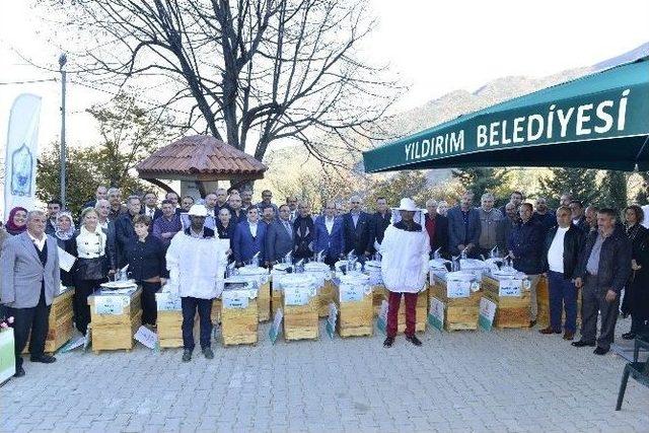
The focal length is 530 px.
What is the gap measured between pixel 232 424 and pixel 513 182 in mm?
27158

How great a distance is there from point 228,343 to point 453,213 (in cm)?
445

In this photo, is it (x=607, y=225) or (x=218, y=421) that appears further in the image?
(x=607, y=225)

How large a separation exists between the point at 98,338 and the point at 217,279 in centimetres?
168

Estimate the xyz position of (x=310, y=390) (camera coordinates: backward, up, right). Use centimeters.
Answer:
(-534, -176, -14)

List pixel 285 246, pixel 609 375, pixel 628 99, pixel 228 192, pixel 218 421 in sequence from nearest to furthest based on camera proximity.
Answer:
pixel 628 99
pixel 218 421
pixel 609 375
pixel 285 246
pixel 228 192

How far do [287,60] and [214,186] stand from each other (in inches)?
261

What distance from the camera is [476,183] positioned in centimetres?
2141

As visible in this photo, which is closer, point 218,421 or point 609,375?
point 218,421

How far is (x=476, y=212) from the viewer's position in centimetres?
898

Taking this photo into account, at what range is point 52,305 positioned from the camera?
21.3 feet

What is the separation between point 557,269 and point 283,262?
3.99 metres

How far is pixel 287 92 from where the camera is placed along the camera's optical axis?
17250 millimetres

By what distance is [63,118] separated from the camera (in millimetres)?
16625

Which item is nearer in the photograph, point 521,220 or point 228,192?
point 521,220

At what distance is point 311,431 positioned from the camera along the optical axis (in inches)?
176

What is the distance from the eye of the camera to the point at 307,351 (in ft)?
21.6

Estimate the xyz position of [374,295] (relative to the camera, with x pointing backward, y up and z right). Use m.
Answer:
(-7.89, -1.18, 0.75)

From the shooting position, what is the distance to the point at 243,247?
27.1ft

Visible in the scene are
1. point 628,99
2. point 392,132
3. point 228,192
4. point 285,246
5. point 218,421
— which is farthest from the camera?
point 392,132

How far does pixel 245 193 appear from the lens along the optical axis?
10.4 meters

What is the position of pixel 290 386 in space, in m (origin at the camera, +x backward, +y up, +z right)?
(-5.45, -1.76, -0.35)

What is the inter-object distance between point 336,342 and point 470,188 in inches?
640
